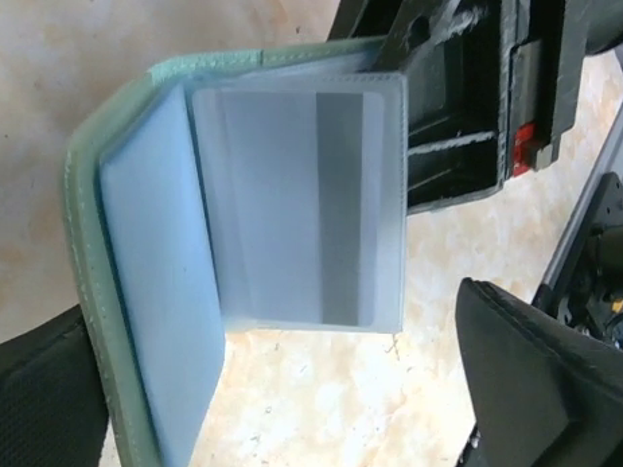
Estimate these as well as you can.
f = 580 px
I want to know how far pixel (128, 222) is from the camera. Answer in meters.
0.123 m
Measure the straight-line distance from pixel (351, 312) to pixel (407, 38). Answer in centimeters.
8.8 cm
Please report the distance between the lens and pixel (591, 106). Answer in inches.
22.4 in
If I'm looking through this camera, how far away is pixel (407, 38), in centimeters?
16.6 cm
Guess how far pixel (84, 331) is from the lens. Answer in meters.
0.117 m
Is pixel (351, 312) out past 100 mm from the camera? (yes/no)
Yes
